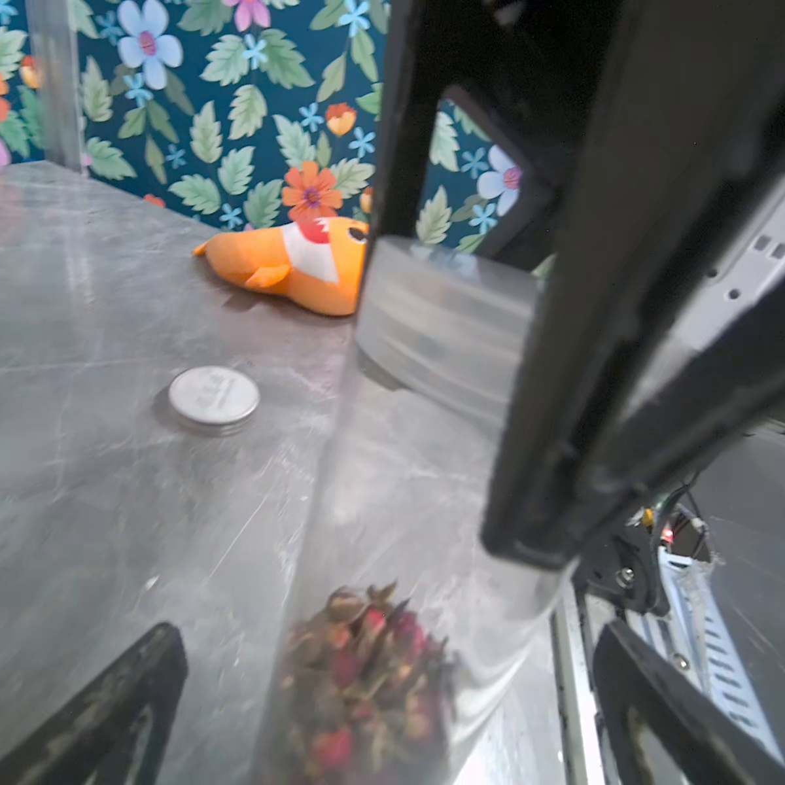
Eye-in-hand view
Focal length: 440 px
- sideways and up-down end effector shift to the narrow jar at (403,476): 0.0in to the right and 1.7in up
